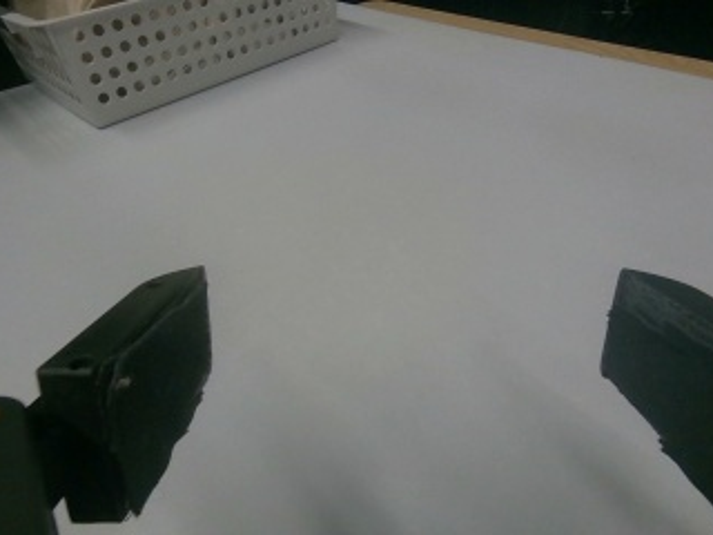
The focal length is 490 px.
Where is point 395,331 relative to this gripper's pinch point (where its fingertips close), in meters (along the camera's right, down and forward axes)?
(0.008, 0.019, 0.100)

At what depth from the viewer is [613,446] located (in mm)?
166

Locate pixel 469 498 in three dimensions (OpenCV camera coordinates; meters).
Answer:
(0.037, 0.075, 0.157)

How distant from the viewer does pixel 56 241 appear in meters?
0.28

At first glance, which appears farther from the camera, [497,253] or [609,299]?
[497,253]

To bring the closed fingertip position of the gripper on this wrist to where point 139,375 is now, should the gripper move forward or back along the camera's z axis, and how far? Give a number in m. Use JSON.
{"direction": "back", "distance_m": 0.044}

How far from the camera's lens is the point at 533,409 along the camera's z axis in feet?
0.59

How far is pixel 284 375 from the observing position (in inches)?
7.82

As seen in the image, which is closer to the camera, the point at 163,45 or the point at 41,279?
the point at 41,279

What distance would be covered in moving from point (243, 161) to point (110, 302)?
14.0 cm

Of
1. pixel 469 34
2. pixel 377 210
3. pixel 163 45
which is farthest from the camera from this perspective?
pixel 469 34

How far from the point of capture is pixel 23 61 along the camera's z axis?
0.46m

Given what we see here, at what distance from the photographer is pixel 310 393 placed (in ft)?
0.63

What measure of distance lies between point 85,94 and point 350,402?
1.131ft

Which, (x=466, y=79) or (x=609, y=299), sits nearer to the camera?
(x=609, y=299)

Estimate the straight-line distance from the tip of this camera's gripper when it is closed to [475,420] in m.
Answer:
0.09

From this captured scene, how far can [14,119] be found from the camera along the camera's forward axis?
43.7 centimetres

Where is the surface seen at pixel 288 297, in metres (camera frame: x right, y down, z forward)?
(-0.033, 0.014, 0.232)

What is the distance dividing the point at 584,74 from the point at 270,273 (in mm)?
320

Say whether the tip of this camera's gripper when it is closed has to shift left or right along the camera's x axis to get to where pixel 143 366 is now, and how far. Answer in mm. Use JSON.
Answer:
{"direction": "left", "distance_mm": 40}

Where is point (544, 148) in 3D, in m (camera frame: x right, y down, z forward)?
(0.124, -0.079, 0.318)

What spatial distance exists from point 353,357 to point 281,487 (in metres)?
0.06

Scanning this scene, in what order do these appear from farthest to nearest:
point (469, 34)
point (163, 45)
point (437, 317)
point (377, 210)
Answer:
point (469, 34) > point (163, 45) > point (377, 210) > point (437, 317)

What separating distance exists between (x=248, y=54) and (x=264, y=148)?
161 millimetres

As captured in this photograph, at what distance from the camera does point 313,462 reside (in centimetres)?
17.0

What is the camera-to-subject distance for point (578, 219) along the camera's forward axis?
261mm

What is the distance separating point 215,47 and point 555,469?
42.4 cm
